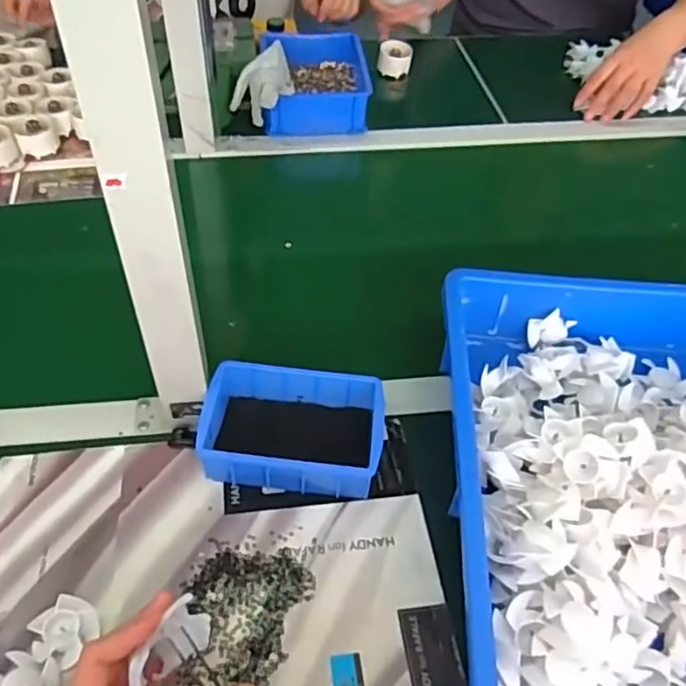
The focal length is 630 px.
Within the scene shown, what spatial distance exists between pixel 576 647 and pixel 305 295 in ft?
2.650

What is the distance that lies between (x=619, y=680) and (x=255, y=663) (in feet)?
0.777

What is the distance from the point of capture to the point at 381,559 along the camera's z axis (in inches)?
19.28

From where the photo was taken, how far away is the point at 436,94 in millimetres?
991

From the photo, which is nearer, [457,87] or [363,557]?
[363,557]

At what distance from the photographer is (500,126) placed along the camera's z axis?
91.8 centimetres

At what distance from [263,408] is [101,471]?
0.147 metres

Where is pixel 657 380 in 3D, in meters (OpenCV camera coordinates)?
(0.291, 0.035, 0.599)

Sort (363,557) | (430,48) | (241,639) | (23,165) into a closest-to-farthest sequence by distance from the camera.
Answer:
(241,639), (363,557), (23,165), (430,48)

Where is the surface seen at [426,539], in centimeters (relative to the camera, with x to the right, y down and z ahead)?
(6.5, 15.6, 50.2)

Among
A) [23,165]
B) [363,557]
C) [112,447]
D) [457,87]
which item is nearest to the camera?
[363,557]

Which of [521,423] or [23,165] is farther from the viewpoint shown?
[23,165]

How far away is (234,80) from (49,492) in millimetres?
628

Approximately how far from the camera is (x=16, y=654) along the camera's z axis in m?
0.416

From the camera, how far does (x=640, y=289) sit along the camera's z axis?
60.3 centimetres

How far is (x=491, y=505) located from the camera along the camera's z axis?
1.551ft

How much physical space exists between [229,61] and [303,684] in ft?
2.667

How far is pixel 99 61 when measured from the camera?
0.310 m

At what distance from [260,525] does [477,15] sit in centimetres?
106.4

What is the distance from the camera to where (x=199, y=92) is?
2.567 feet

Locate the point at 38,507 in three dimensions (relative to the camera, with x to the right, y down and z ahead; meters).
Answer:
(-0.249, 0.134, 0.503)

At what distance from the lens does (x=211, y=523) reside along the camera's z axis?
1.652ft

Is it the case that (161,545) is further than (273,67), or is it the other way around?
(273,67)
